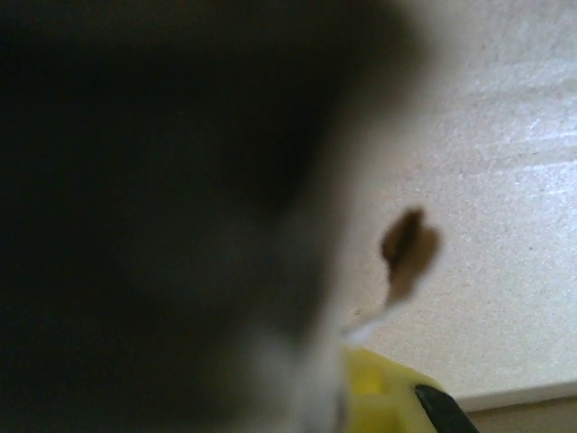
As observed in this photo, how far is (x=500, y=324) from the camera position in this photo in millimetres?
140

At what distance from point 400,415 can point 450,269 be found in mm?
93

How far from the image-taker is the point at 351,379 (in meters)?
0.07

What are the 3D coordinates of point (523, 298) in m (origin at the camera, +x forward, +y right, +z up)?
(0.141, 0.094, -0.033)

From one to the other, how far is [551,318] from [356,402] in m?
0.12

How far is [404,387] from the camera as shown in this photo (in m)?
0.06

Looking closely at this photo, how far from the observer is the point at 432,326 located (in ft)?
0.45

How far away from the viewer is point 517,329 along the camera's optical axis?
0.460 ft

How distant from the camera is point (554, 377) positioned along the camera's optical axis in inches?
5.50

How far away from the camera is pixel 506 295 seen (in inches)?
5.55

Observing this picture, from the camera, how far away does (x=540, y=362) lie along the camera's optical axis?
0.458 ft

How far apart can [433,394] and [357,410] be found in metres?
0.01

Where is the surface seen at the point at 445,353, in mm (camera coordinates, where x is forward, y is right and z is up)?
(139, 62, -54)

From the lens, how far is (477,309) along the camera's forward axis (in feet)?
0.46

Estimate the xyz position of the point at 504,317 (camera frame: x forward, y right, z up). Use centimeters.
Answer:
(14.1, 8.6, -4.1)
